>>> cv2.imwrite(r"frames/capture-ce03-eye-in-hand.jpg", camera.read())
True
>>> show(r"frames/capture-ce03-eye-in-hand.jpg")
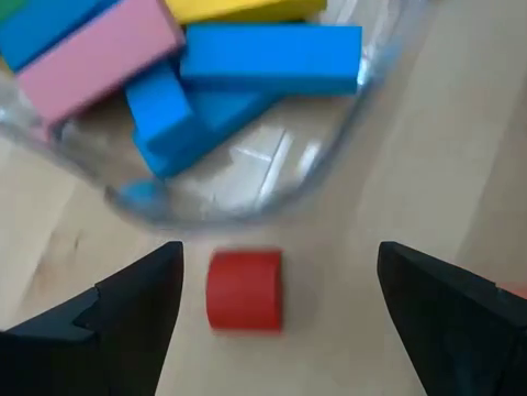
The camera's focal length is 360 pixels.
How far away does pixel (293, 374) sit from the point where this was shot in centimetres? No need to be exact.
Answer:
15 centimeters.
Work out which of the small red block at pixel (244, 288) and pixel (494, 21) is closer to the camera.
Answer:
The small red block at pixel (244, 288).
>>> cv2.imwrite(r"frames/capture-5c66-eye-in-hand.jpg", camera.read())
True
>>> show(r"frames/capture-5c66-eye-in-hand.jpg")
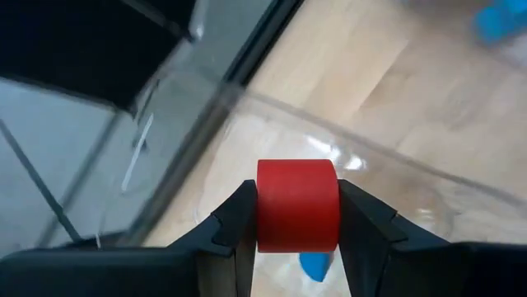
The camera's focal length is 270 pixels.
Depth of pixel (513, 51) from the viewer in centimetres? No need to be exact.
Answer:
21 centimeters.
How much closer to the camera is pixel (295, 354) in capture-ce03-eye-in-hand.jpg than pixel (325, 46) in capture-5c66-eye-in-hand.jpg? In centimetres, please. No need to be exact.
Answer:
11 centimeters.
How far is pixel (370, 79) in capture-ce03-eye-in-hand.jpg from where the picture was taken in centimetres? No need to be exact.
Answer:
17 centimeters.
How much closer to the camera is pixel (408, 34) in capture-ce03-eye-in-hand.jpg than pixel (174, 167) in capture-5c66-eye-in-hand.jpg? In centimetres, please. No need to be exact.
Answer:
13 centimeters.
